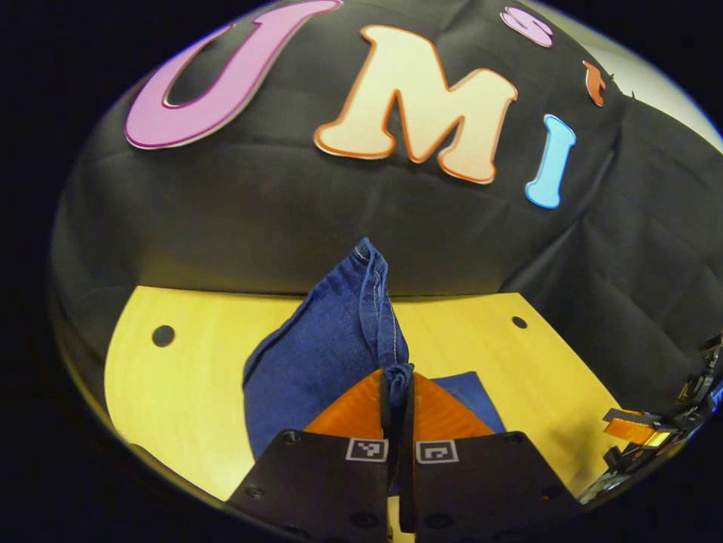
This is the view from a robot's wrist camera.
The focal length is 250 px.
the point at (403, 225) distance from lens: 41.2 centimeters
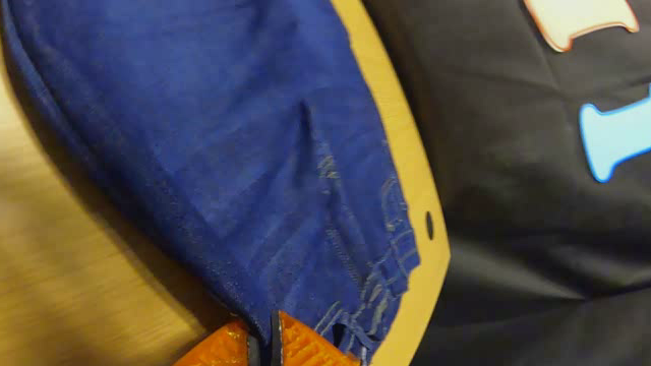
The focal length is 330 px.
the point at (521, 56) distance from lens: 49.8 centimeters
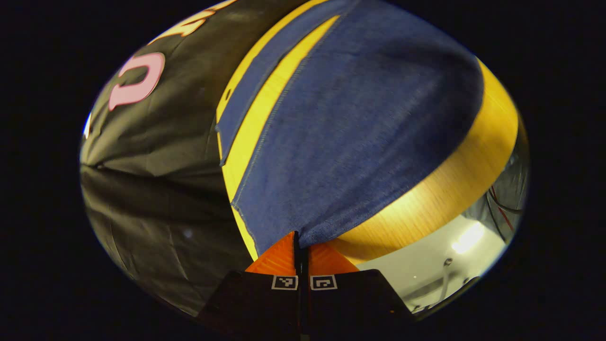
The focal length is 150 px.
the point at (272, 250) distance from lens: 10.2 centimeters
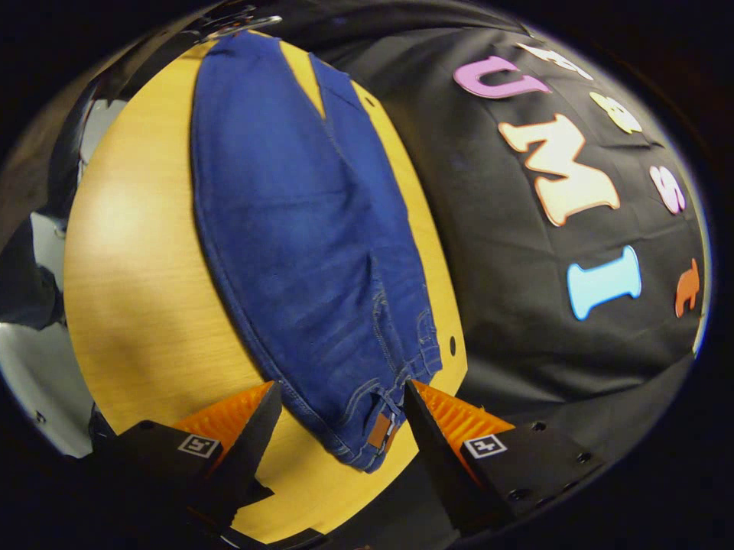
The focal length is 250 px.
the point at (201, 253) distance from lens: 13.3 centimeters
